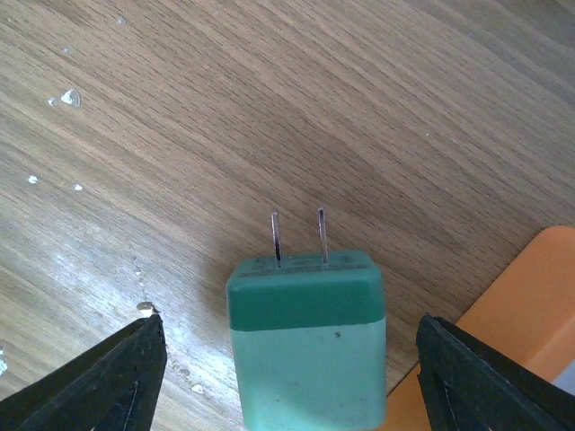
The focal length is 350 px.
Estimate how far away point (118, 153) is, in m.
0.11
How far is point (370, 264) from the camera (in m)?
0.09
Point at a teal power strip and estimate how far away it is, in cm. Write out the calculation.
Pixel: (308, 312)
Edges: (230, 325), (385, 316)
Apparent span = sqrt((385 - 230)^2 + (325 - 316)^2) = 155 px
Actual span: about 3.9 cm
Depth = focal length * actual span / apparent span = 350 * 3.9 / 155 = 8.8 cm
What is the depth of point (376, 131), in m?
0.11
